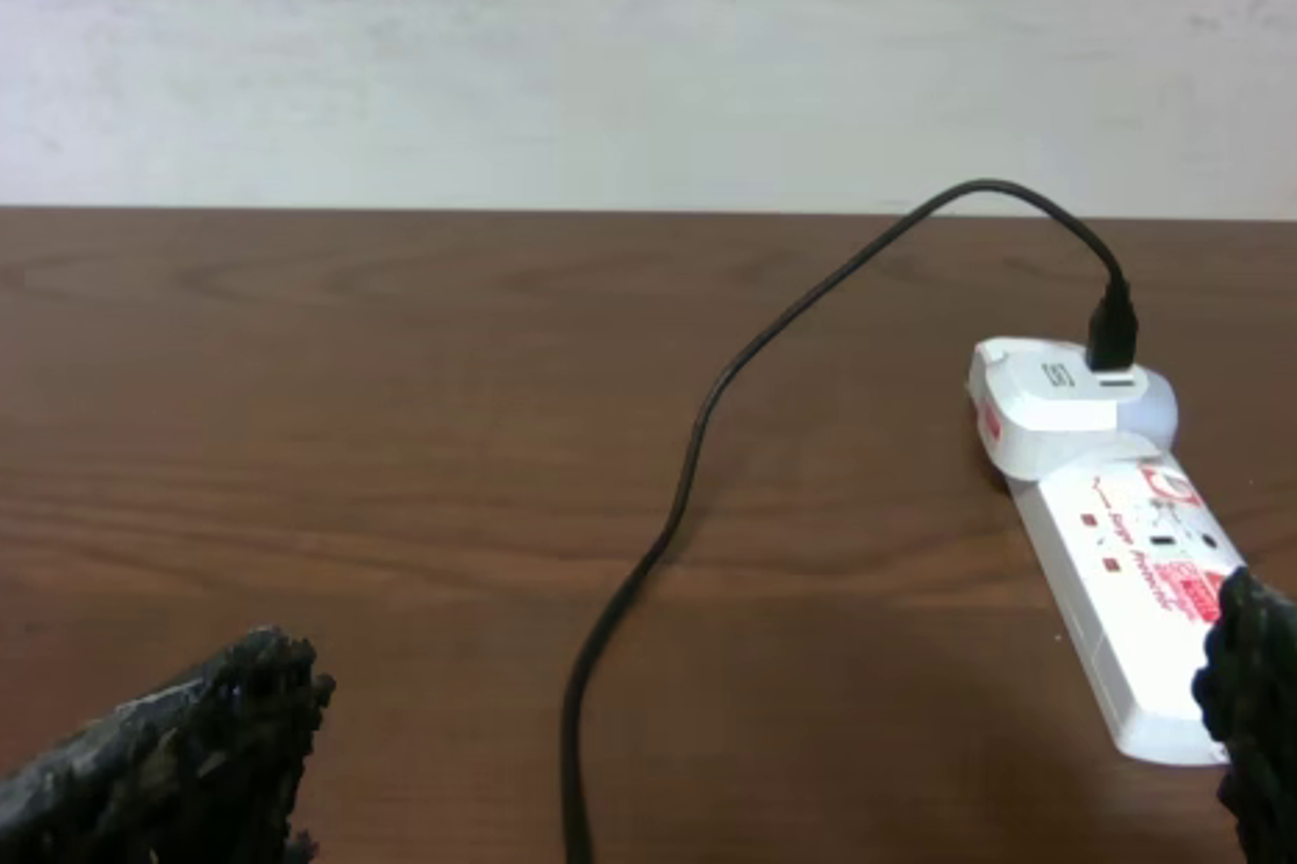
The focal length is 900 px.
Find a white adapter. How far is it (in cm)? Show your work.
Location: (1140, 559)
Endpoints: (1047, 343), (1218, 759)
Size in pixels = sqrt((1218 - 1047)**2 + (759 - 343)**2) = 450 px
Actual size ~ 15.5 cm
Distance from the camera = focal length * actual size / size in pixels = 900 * 15.5 / 450 = 31.0 cm
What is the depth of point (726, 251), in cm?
57.2
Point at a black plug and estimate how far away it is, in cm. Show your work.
Location: (1115, 318)
Endpoints: (1108, 369), (1118, 278)
Size in pixels = sqrt((1118 - 1108)**2 + (369 - 278)**2) = 92 px
Actual size ~ 3.5 cm
Distance from the camera = focal length * actual size / size in pixels = 900 * 3.5 / 92 = 34.2 cm
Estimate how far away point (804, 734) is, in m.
0.28
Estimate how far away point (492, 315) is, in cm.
50.0
